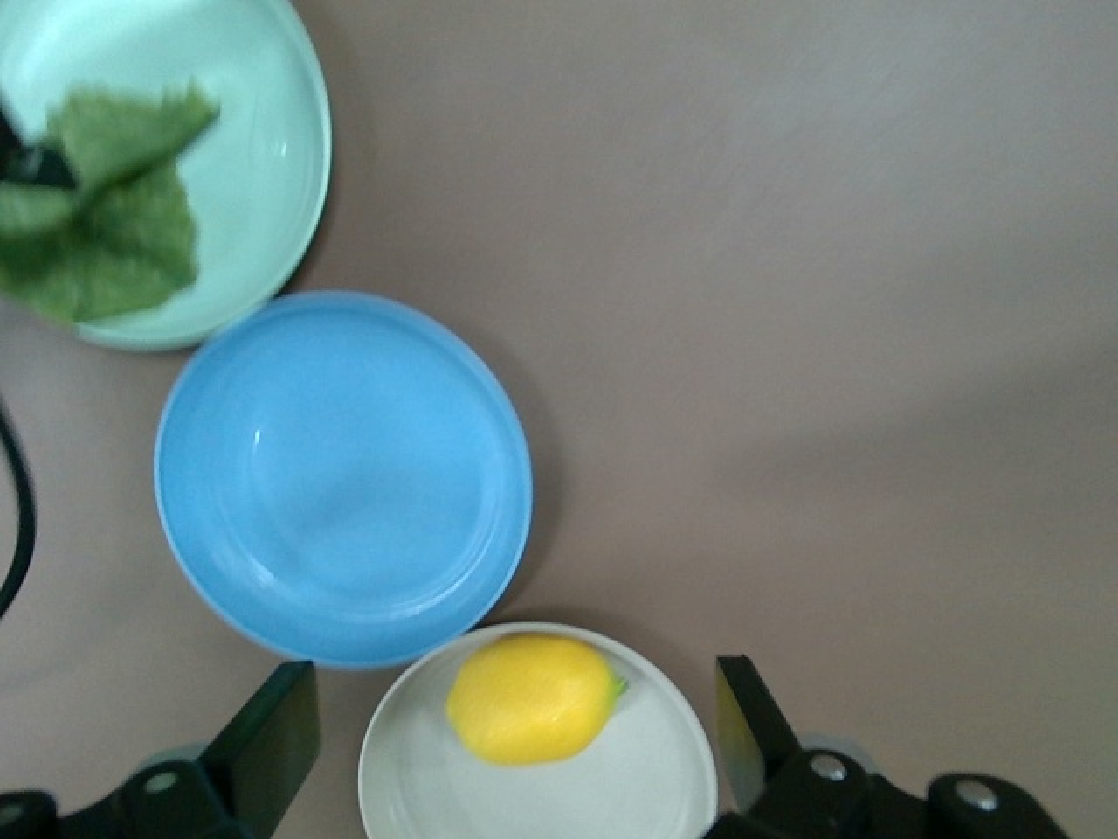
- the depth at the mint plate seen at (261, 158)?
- 0.354 m.
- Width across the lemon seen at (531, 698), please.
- 0.089 m.
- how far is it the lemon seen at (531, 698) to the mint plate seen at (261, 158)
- 0.312 m.
